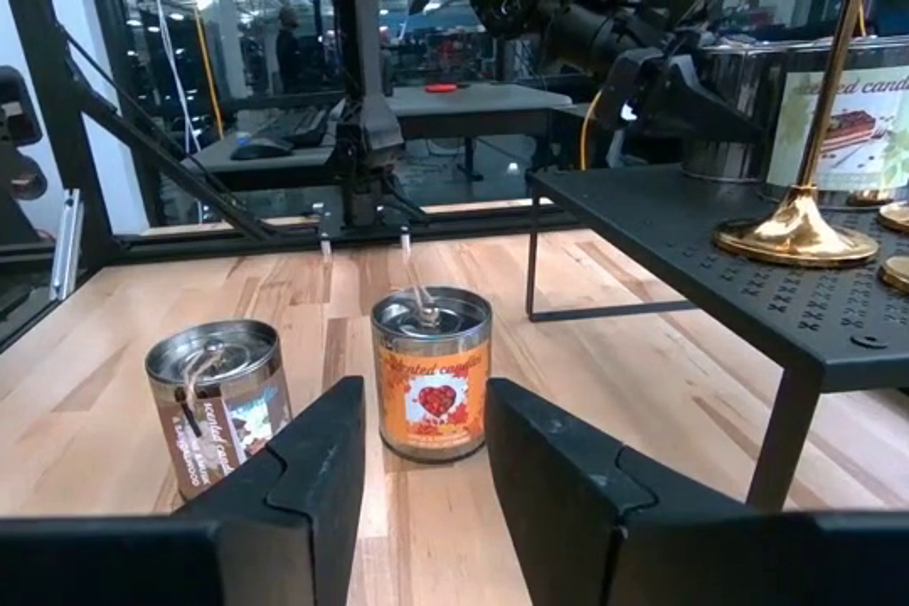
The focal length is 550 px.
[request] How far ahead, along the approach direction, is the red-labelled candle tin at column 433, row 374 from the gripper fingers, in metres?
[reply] 0.194 m
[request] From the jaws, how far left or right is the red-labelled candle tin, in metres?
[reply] right by 0.024 m
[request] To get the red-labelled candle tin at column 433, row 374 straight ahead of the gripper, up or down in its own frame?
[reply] down
